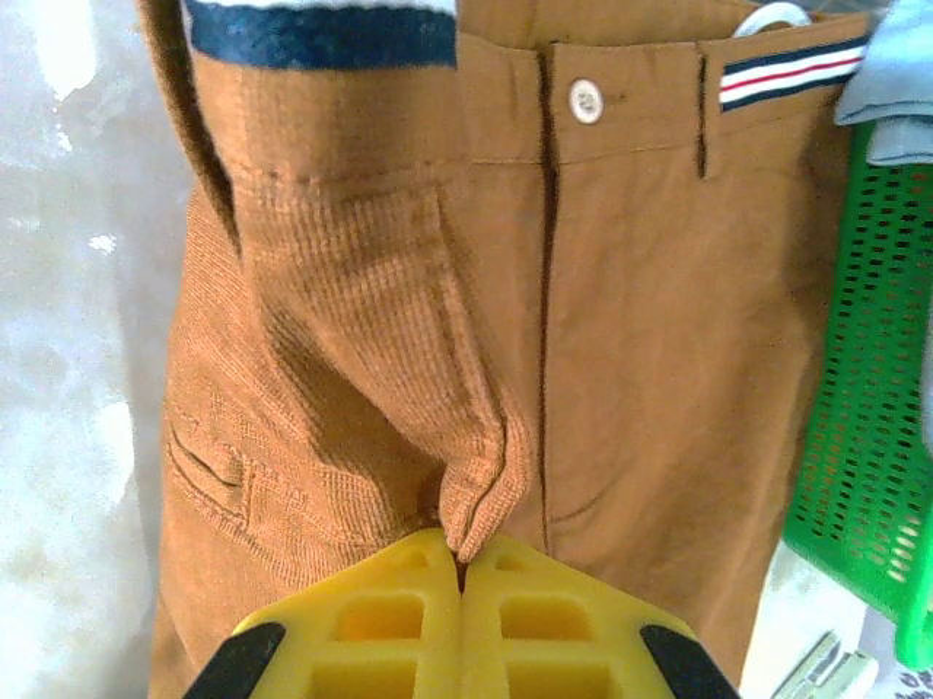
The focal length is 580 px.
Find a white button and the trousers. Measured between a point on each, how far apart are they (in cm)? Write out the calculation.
White button: pixel (586, 99), depth ≈ 20.7 cm
Trousers: pixel (481, 497), depth ≈ 8.4 cm
Difference across the image ≈ 12.1 cm
Depth difference = 20.7 - 8.4 = 12.3 cm
Straight-line distance = √(difference across the image² + depth difference²) = √(12.1² + 12.3²) = 17.3 cm
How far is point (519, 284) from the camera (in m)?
0.210
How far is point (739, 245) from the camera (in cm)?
27.6
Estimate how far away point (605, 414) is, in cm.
24.7
